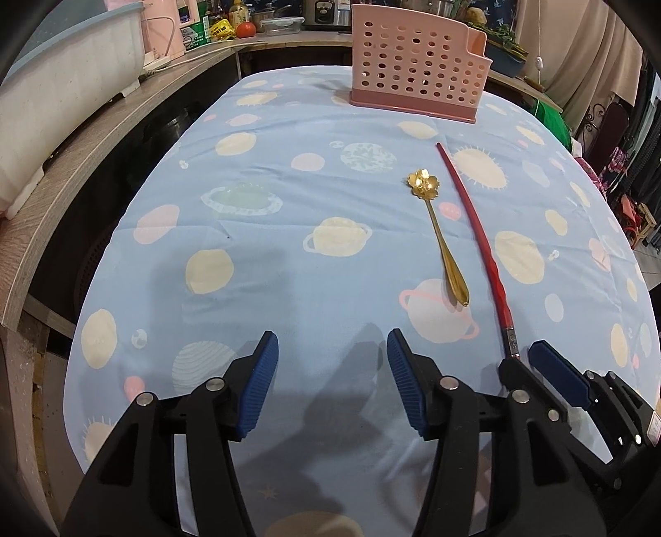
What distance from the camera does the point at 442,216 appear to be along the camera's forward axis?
0.591ft

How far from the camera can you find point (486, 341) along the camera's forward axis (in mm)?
130

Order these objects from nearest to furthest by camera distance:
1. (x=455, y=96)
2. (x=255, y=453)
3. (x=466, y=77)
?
(x=255, y=453) < (x=466, y=77) < (x=455, y=96)

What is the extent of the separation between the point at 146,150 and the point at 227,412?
0.624 meters

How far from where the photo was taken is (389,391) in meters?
0.118

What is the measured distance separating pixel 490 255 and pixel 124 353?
26.5 centimetres

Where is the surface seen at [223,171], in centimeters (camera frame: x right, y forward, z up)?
(-10.0, 20.8, 8.9)

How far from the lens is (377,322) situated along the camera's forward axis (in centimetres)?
13.8

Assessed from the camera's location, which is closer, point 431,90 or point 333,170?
point 333,170

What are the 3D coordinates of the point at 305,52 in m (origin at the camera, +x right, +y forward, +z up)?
(-0.079, 0.563, 0.654)

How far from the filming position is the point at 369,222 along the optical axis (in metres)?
0.175

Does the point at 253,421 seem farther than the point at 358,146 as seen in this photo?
No

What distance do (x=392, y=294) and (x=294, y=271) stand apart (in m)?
0.061

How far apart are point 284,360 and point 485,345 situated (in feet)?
0.389

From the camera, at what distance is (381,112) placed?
0.275 metres

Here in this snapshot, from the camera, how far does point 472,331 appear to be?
0.133 meters

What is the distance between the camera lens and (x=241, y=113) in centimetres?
27.7
